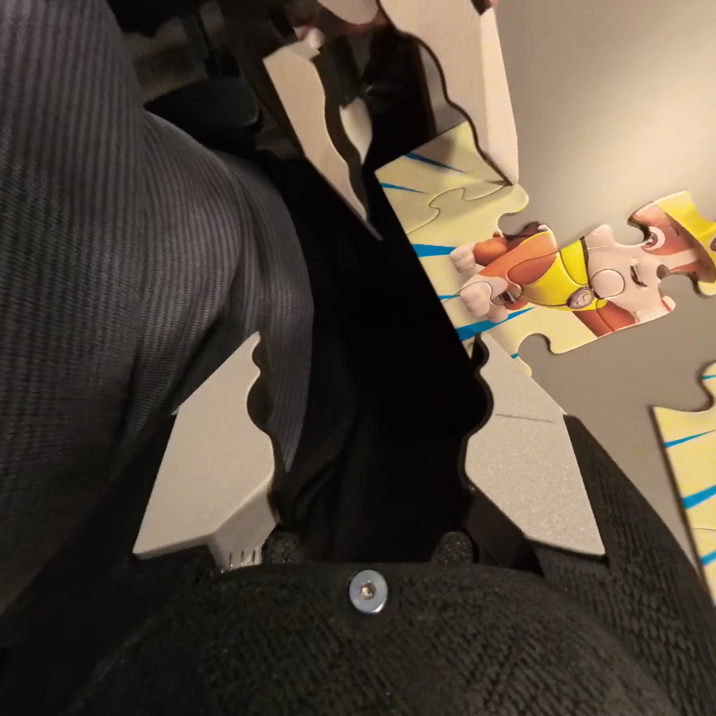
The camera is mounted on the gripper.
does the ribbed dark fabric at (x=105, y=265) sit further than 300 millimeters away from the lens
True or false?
False
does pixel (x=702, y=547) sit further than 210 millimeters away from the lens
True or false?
False
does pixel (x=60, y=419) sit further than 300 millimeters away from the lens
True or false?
False
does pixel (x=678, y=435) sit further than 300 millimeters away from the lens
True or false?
False
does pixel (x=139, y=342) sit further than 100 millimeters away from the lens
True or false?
True
